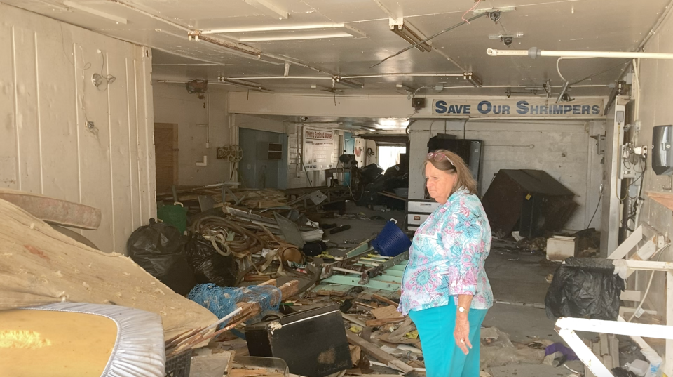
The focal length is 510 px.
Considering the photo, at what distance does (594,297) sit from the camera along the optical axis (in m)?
3.16

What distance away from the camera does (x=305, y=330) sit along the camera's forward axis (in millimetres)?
3484

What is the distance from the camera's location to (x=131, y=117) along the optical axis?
505 centimetres

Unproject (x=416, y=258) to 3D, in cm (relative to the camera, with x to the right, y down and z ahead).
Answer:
(39, 34, 251)

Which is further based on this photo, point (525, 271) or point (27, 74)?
point (525, 271)

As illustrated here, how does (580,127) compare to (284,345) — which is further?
(580,127)

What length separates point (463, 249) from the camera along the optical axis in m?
2.35

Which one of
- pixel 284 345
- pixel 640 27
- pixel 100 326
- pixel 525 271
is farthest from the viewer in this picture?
pixel 525 271

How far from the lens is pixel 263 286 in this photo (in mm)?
4180

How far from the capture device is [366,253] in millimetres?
7293

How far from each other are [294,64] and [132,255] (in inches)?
118

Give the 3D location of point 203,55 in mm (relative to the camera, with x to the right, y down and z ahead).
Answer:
(-1516, -1520, 5809)

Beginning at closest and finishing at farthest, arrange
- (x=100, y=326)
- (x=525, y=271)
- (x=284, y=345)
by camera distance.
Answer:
1. (x=100, y=326)
2. (x=284, y=345)
3. (x=525, y=271)

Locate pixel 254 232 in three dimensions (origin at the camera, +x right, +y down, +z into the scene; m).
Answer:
(-1.25, 0.66, 7.70)

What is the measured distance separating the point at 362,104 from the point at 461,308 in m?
7.58

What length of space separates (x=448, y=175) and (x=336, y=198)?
1066cm

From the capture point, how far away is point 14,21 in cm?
376

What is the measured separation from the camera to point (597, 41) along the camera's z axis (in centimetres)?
470

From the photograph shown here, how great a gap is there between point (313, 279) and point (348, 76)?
2.95 m

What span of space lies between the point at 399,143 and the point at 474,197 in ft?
56.7

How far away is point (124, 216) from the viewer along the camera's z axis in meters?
4.97

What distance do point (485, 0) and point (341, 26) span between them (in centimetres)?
128

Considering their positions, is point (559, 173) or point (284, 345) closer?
point (284, 345)
